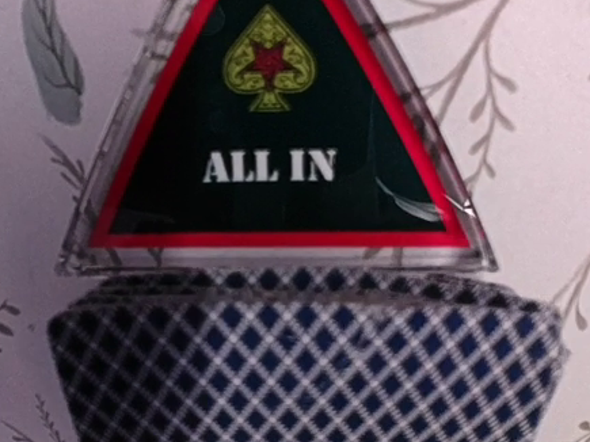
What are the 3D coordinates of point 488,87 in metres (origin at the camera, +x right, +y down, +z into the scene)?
(0.029, -0.020, 0.064)

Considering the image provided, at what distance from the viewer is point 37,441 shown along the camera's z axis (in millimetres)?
92

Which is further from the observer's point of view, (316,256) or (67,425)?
(67,425)

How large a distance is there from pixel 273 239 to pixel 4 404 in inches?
3.11

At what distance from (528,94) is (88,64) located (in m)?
0.07

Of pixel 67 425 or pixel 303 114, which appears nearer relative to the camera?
pixel 303 114

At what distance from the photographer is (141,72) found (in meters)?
0.06

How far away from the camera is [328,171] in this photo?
0.215 ft

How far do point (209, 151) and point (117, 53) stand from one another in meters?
0.02

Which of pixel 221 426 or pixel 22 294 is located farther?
pixel 22 294

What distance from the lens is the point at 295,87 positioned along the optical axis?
0.06m

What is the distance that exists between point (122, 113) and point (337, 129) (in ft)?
0.10

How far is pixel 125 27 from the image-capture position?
62 millimetres

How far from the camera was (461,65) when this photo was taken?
0.06 m

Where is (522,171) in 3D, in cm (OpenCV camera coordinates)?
(3.7, -0.8, 6.8)

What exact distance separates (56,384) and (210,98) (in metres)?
0.07

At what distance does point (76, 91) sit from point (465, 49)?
0.195ft

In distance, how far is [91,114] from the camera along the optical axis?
0.07 m

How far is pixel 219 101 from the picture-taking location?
63 millimetres

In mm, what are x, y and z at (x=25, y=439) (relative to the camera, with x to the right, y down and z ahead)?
(-67, 53, 92)

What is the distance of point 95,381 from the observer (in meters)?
0.05
